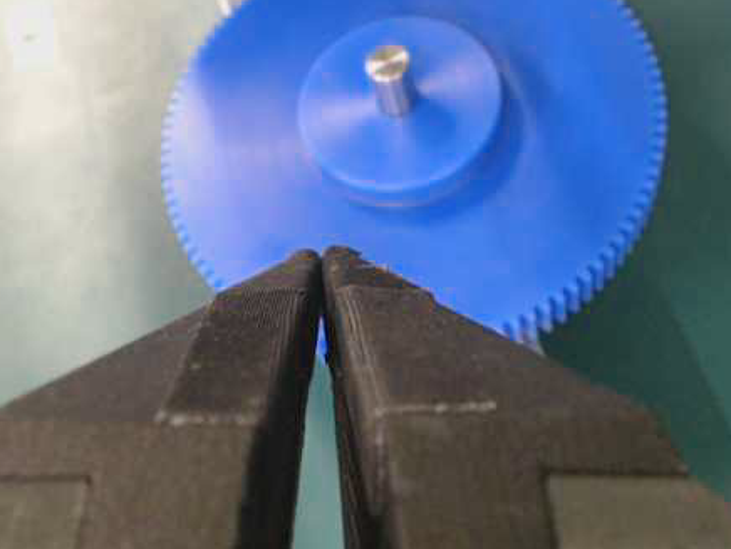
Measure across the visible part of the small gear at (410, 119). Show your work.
Actual span ≈ 14.5 cm
Endpoints: (180, 80), (661, 162)
Span in pixels = √((661 − 180)² + (162 − 80)²) = 488 px
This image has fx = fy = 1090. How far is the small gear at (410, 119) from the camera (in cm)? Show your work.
Distance from the camera = focal length × actual span ÷ span in pixels = 1090 × 14.5 ÷ 488 = 32.4 cm
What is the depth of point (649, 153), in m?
0.297
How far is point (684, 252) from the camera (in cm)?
33.8
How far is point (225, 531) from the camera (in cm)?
7.2
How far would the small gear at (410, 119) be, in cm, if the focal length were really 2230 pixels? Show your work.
Distance from the camera = focal length × actual span ÷ span in pixels = 2230 × 14.5 ÷ 488 = 66.3 cm
